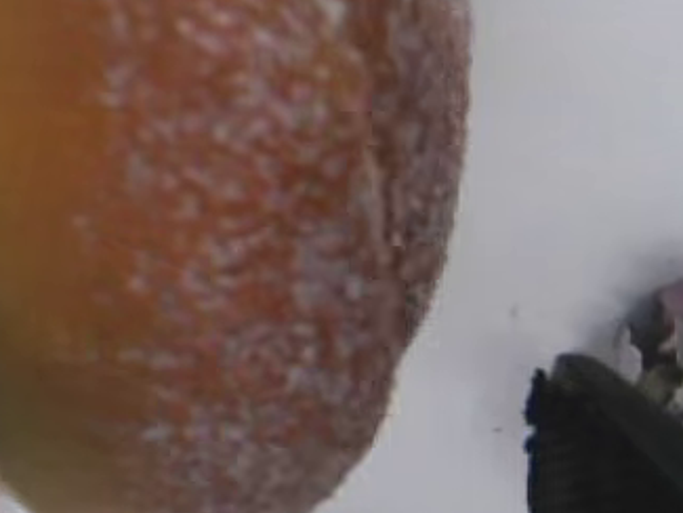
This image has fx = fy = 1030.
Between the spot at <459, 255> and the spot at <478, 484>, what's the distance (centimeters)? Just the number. 5.3
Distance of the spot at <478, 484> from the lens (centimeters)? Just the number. 19.9
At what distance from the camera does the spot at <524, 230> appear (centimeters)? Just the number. 16.7
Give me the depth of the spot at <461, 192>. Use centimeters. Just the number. 16.1
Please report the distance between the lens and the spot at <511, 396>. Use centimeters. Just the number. 18.7
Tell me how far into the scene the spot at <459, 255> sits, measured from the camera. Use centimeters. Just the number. 16.8
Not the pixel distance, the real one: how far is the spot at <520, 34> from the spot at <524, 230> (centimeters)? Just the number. 3.4
